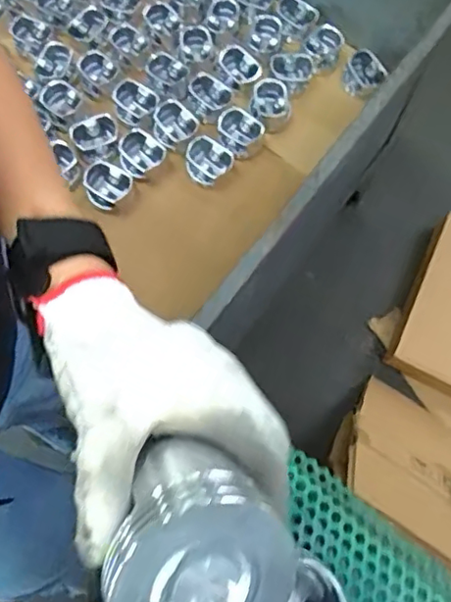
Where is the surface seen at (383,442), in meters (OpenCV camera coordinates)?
(0.261, 0.231, 0.994)

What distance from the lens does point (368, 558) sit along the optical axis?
46.7cm

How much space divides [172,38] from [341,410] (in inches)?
30.69

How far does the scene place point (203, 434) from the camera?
268 millimetres

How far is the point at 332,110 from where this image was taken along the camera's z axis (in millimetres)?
978

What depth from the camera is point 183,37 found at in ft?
3.243

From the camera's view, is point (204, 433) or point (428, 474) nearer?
point (204, 433)

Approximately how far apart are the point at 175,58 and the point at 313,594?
0.823 m

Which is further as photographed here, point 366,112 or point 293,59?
point 293,59

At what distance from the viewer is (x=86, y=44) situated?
0.987 metres

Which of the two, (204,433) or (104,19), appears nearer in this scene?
(204,433)

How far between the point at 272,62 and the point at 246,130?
0.140 m

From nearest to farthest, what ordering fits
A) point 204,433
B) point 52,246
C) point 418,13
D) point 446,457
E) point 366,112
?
point 204,433 → point 52,246 → point 366,112 → point 418,13 → point 446,457

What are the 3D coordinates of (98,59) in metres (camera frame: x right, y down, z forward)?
(-0.218, -0.415, 0.982)

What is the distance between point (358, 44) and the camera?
967 mm

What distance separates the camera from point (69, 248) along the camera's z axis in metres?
0.304

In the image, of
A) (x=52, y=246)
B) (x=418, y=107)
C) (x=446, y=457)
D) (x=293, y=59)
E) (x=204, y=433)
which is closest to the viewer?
(x=204, y=433)

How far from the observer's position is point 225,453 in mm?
268

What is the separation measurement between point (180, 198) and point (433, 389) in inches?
25.32

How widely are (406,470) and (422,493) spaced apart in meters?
0.045

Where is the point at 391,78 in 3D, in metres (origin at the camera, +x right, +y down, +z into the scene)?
(0.192, -0.257, 0.657)

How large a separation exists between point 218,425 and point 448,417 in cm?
103.7

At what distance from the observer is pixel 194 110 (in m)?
0.951
